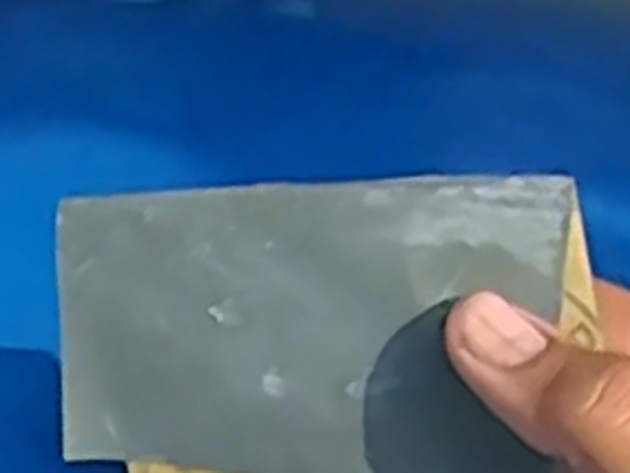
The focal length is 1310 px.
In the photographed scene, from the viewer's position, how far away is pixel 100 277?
0.30 m

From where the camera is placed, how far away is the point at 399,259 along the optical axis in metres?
0.28

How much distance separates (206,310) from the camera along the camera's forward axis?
0.972 ft

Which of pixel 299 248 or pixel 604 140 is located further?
pixel 604 140

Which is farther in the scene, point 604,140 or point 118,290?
point 604,140

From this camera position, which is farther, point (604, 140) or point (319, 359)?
point (604, 140)

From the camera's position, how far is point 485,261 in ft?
0.93

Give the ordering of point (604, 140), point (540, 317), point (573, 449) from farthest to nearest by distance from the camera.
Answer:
point (604, 140) → point (540, 317) → point (573, 449)

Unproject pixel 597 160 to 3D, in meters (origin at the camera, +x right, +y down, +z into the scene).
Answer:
(0.162, -0.044, 0.762)

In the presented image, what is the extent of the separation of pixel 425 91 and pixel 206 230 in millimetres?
548

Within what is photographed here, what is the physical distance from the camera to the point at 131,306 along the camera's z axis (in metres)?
0.30

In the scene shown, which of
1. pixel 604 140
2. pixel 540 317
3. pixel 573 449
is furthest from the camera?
pixel 604 140

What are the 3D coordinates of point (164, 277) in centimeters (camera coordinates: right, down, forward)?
(-3.4, 0.9, 29.7)

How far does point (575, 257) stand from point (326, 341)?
0.187 ft

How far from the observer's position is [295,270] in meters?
0.29

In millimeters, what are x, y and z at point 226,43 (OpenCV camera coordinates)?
(-62, -135, 916)

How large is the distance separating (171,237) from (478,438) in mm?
81

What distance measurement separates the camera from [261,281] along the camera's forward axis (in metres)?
0.29

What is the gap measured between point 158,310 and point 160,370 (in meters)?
0.01

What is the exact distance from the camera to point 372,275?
0.934 feet

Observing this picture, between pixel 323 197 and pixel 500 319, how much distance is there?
46 millimetres

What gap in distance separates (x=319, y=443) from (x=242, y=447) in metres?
0.02

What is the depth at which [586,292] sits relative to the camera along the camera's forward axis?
0.921ft
